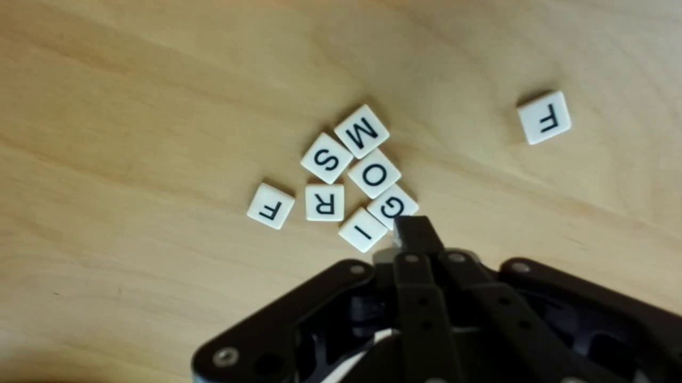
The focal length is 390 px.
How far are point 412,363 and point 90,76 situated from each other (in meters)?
0.177

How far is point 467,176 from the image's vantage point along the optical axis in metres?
0.186

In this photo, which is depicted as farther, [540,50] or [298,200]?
[298,200]

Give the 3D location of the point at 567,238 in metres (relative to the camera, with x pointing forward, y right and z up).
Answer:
(0.198, 0.113, -0.022)

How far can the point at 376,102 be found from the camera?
17.2cm

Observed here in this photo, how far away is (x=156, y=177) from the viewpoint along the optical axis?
7.45 inches

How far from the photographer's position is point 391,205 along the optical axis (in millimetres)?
189

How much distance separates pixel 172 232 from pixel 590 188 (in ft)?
0.681

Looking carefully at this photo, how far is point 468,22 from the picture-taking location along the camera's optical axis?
0.159m

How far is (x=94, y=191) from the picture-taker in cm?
19.3

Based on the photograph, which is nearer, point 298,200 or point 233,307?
point 298,200

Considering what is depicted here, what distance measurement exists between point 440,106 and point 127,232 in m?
0.168

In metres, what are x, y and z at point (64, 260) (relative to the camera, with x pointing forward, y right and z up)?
(0.210, -0.150, -0.035)

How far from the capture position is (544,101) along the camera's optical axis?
0.547 feet

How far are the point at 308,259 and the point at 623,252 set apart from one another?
16.2 cm

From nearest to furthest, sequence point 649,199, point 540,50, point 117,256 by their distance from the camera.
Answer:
point 540,50 → point 649,199 → point 117,256

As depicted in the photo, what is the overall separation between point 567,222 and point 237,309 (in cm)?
18.1

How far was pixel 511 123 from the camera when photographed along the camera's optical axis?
0.573ft

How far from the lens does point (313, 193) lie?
0.612 feet

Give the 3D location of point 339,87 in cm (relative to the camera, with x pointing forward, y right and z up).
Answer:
(17.0, -0.2, 4.7)

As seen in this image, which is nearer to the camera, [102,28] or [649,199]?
[102,28]

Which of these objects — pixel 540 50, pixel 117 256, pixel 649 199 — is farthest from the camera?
pixel 117 256

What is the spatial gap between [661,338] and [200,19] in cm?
18.3
